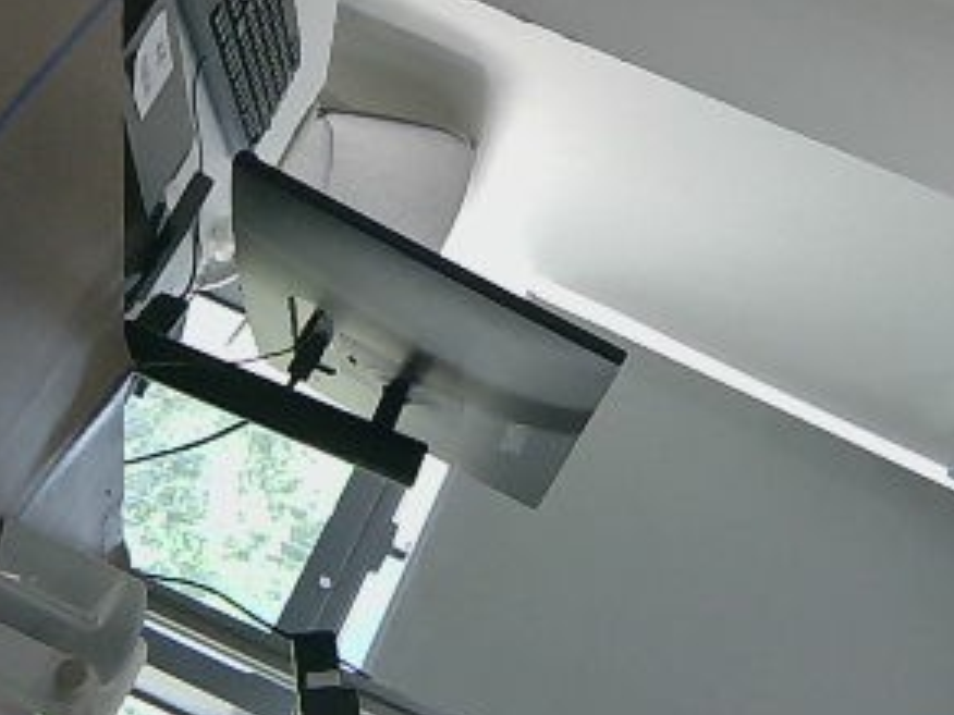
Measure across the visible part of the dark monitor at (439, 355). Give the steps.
Actual size: about 31.1 cm
Edges: (236, 249), (581, 430)
Apparent size = sqrt((581 - 236)^2 + (430 - 249)^2) = 390 px
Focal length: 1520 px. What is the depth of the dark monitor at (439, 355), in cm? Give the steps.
Depth = focal length * actual size / apparent size = 1520 * 31.1 / 390 = 121.2 cm
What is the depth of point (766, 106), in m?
2.415
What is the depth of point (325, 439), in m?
1.282
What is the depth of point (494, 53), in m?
2.521
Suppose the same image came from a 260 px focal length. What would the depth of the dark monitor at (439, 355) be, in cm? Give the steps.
Depth = focal length * actual size / apparent size = 260 * 31.1 / 390 = 20.7 cm
